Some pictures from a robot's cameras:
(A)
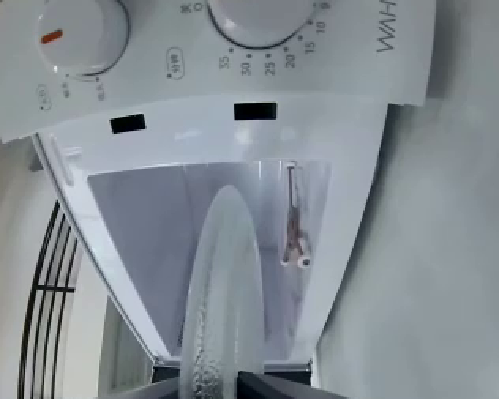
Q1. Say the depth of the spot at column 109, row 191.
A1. From the lens, the spot at column 109, row 191 is about 184 millimetres away.

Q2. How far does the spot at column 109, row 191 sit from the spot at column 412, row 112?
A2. Measured point to point, the spot at column 412, row 112 and the spot at column 109, row 191 are 228 millimetres apart.

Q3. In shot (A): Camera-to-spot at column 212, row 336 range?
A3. The distance from the camera to the spot at column 212, row 336 is 85 millimetres.

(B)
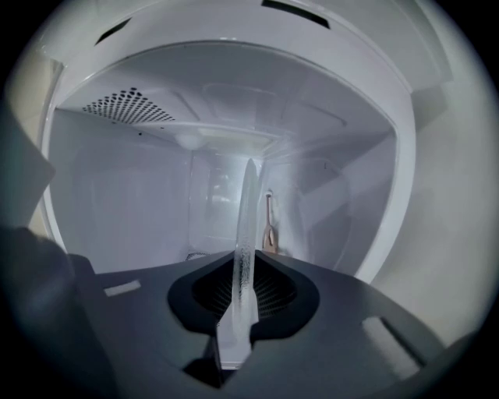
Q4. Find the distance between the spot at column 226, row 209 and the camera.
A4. The spot at column 226, row 209 is at a depth of 319 millimetres.

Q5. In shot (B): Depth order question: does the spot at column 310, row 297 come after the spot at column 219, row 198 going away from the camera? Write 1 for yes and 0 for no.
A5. 0

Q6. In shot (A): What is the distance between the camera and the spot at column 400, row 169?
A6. The estimated depth of the spot at column 400, row 169 from the camera is 160 millimetres.

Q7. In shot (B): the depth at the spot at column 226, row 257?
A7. The depth of the spot at column 226, row 257 is 96 millimetres.

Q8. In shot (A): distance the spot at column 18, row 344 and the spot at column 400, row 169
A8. The Euclidean distance from the spot at column 18, row 344 to the spot at column 400, row 169 measures 3915 millimetres.

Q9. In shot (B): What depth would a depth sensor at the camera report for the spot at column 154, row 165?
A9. The distance between the camera and the spot at column 154, row 165 comes out to 141 millimetres.

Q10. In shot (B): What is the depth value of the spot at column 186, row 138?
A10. The spot at column 186, row 138 sits 113 millimetres from the camera.

